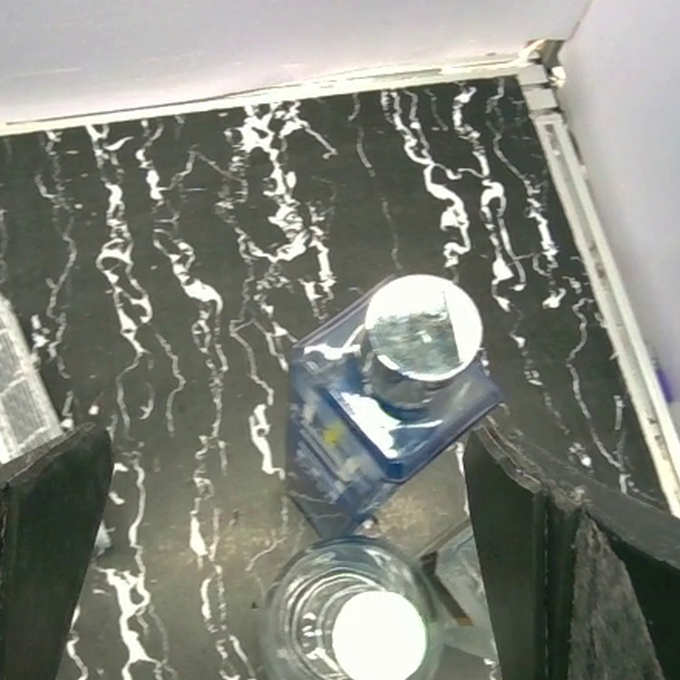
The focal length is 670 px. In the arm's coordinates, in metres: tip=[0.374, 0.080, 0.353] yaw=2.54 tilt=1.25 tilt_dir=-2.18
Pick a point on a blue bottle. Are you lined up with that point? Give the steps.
Blue bottle: at (393, 388)
Spot straight below the gripper: (294, 564)
Offset right in the image ≈ 0.030 m
Offset up in the image ≈ 0.025 m
Image right, in the arm's axes = (cos(yaw), sin(yaw)) = (cos(2.54), sin(2.54)) = (-0.824, 0.566)
Image up, in the arm's axes = (-sin(yaw), cos(yaw)) = (-0.566, -0.824)
Move = offset right × image right + offset up × image up = 0.030 × (-0.824, 0.566) + 0.025 × (-0.566, -0.824) = (-0.039, -0.004) m
New position = tip + move = (0.374, 0.080) + (-0.039, -0.004) = (0.335, 0.076) m
Length of the move = √((-0.039)² + (-0.004)²) = 0.039 m
Lined up (within 0.02 m)? 0.039 ≥ 0.02, so no
